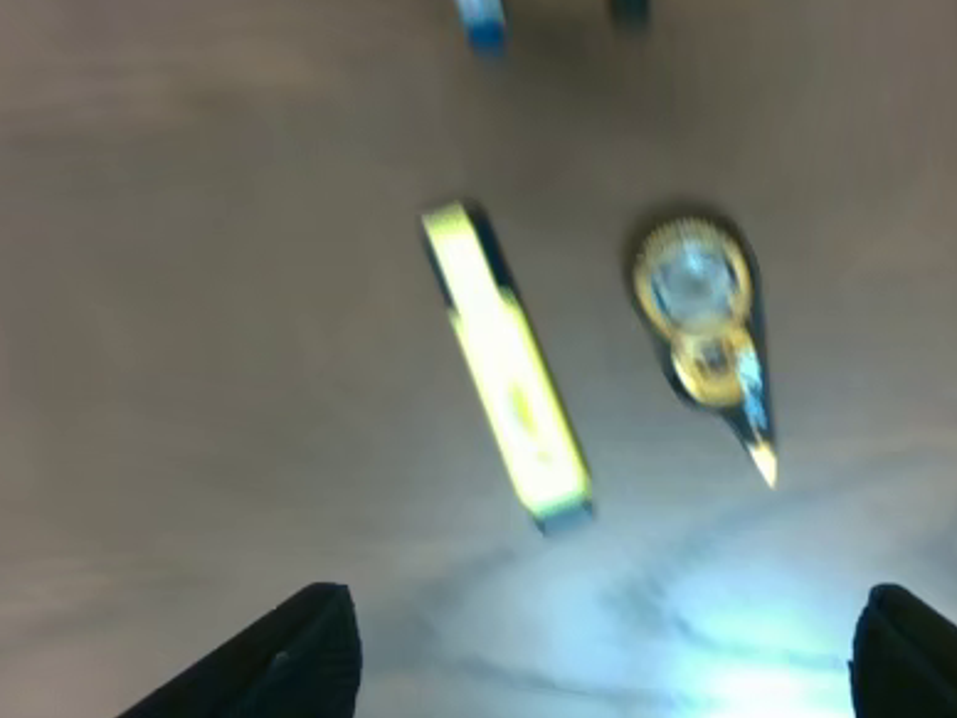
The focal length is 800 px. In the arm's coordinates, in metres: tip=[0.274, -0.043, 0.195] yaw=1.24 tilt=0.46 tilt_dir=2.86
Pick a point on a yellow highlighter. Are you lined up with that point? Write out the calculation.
Yellow highlighter: at (546, 465)
Spot straight below the gripper: (607, 438)
Gap right in the picture ≈ -0.020 m
Gap up in the picture ≈ -0.008 m
Picture right, in the arm's axes = (cos(yaw), sin(yaw)) = (cos(1.24), sin(1.24)) = (0.325, 0.946)
Picture up, in the arm's axes = (-sin(yaw), cos(yaw)) = (-0.946, 0.325)
Move = gap right × picture right + gap up × picture up = -0.020 × (0.325, 0.946) + (-0.008) × (-0.946, 0.325) = (0.001, -0.022) m
Target = tip + move = (0.274, -0.043) + (0.001, -0.022) = (0.275, -0.065) m
Length of the move = √(0.001² + (-0.022)²) = 0.022 m
Lined up (within 0.02 m)? 0.022 ≥ 0.02, so no
